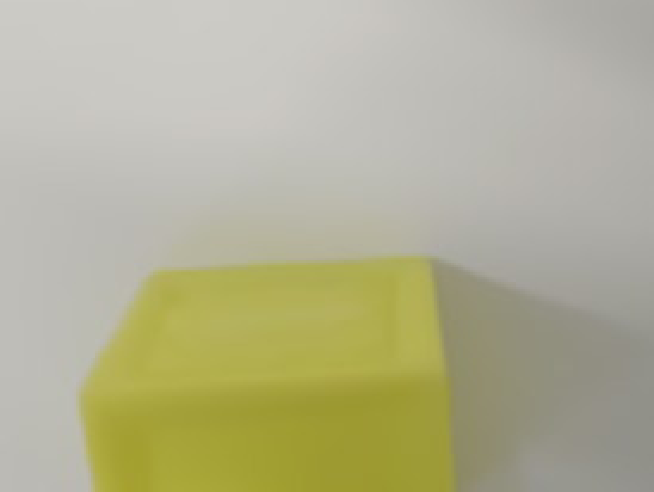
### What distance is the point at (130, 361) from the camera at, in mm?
191 mm, roughly.

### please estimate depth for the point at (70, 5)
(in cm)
The camera is 21.7 cm from the point at (70, 5).

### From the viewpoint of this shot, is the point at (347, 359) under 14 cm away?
no

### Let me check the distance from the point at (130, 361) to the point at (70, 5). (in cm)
6.8 cm

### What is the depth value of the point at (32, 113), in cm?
About 22.3 cm from the camera.

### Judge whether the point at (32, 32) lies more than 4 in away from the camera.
yes

